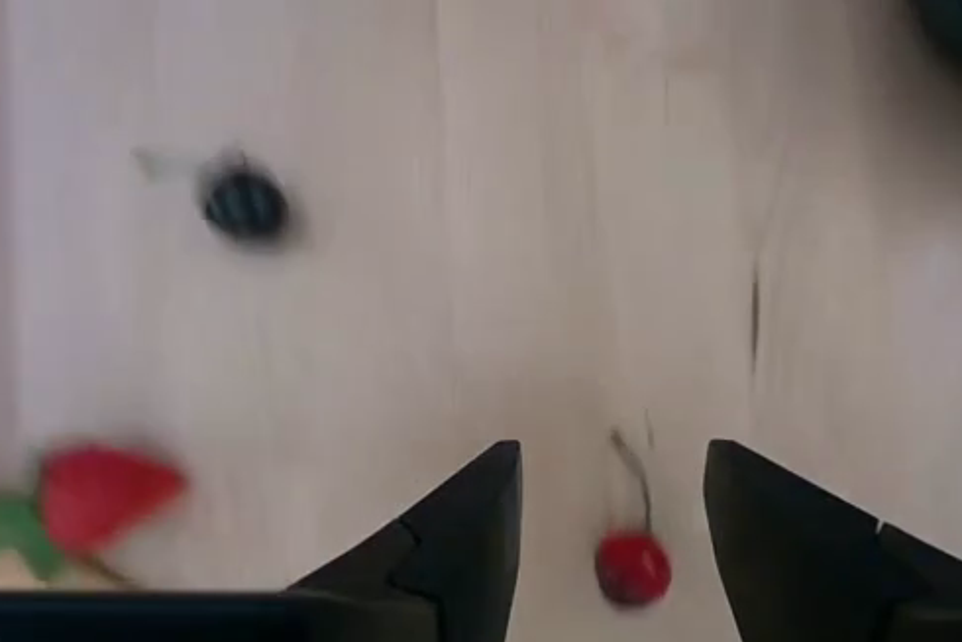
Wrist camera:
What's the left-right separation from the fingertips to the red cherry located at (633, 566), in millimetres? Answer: About 18 mm to the right, I think.
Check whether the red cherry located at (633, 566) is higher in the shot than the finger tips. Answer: No.
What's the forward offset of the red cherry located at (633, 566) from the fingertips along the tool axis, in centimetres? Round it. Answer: The red cherry located at (633, 566) is 7 cm ahead.
